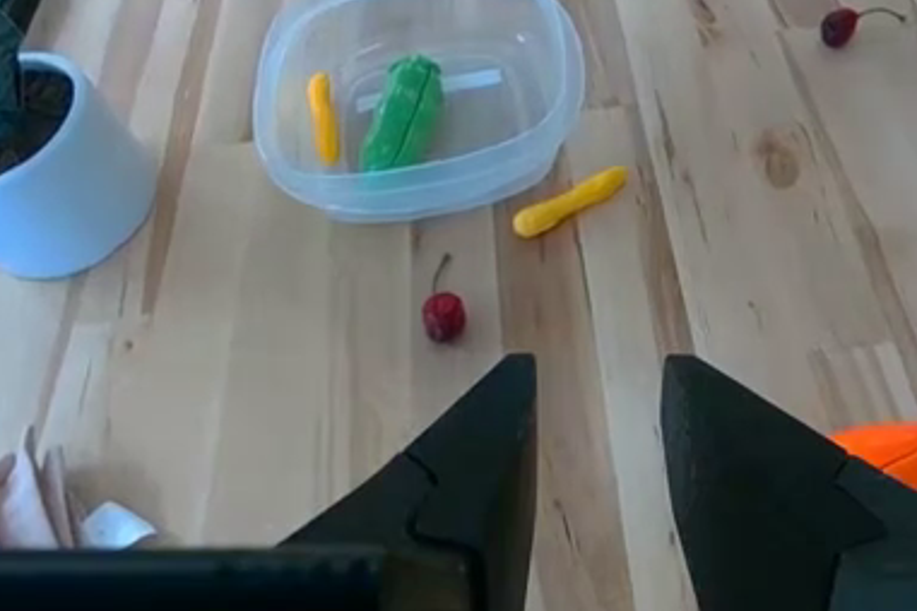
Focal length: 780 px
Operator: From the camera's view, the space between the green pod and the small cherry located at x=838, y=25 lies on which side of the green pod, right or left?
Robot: Right
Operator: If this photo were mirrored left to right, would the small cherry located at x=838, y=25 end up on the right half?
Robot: No
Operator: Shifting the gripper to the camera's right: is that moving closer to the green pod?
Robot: No
